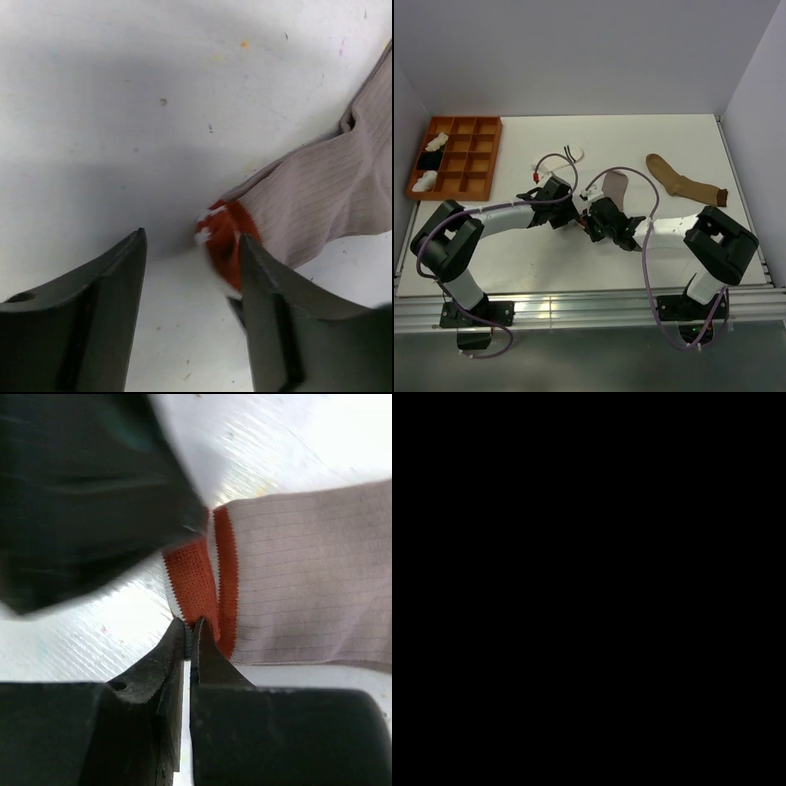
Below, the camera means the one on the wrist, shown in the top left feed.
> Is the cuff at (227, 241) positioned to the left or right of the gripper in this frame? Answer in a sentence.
To reach the cuff at (227, 241), the hand has to go right.
